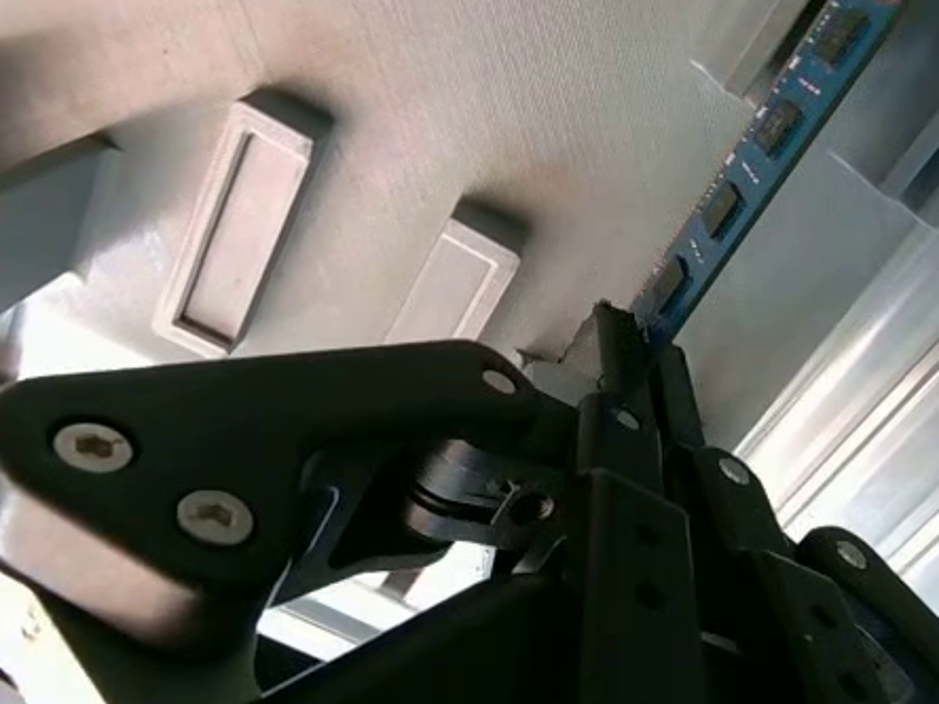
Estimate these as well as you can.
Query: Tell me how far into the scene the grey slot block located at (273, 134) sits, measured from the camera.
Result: Approximately 16.6 centimeters
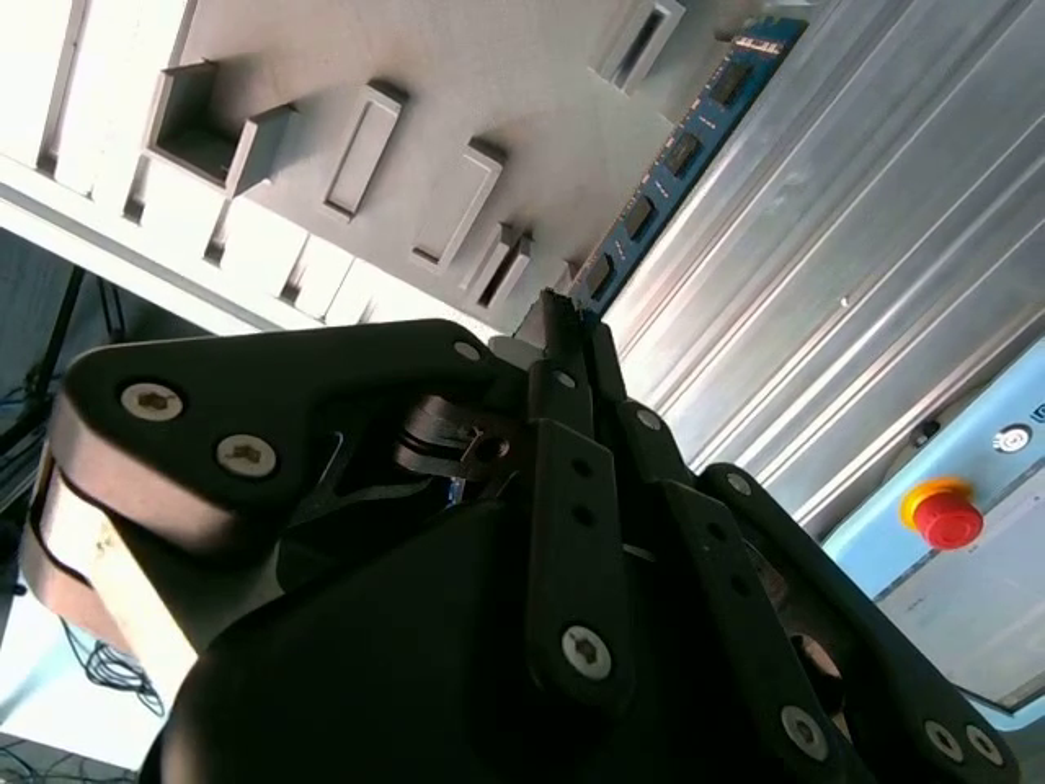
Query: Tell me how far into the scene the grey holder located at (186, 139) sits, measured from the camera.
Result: Approximately 26.1 centimeters
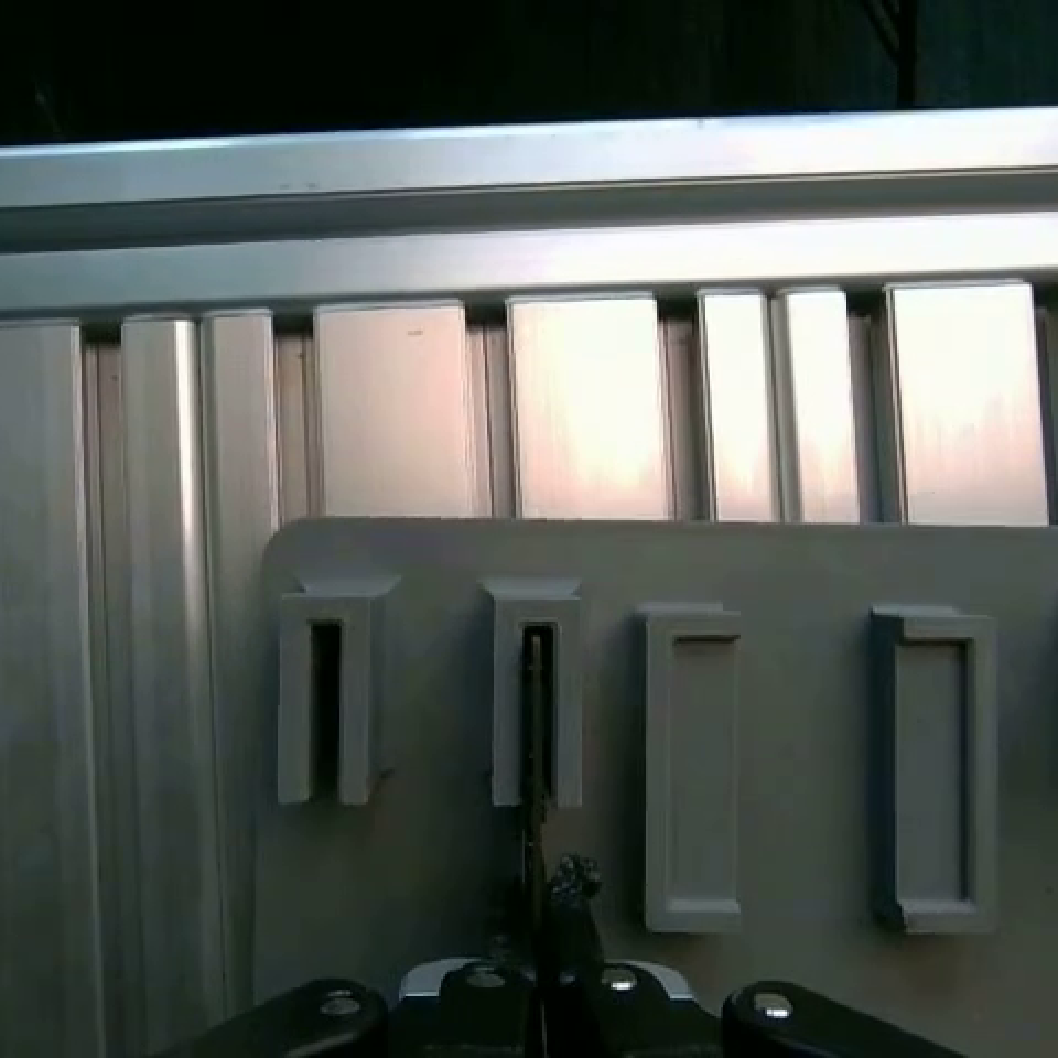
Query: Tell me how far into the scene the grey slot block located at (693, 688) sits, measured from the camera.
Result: Approximately 16.4 centimeters
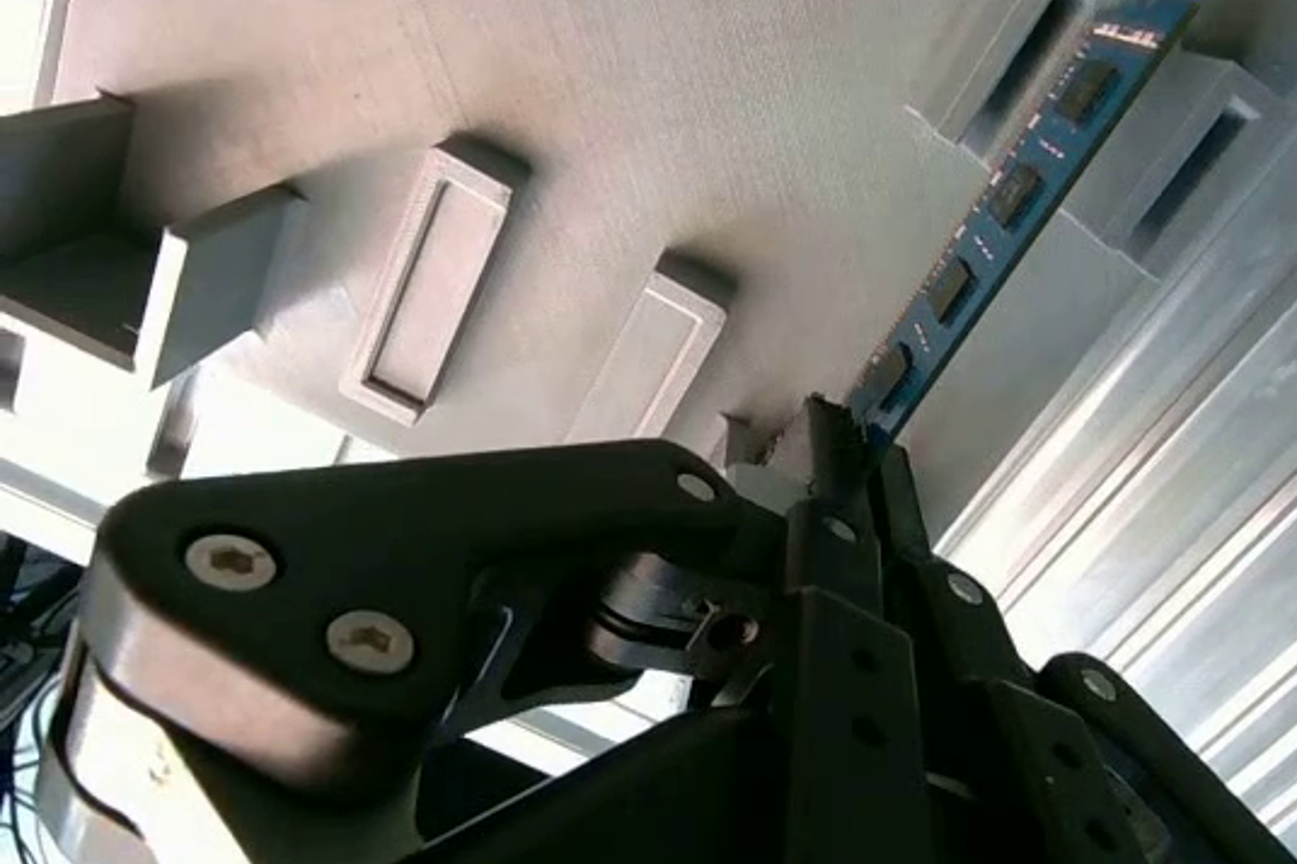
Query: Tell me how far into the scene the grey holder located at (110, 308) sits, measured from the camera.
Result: Approximately 18.3 centimeters
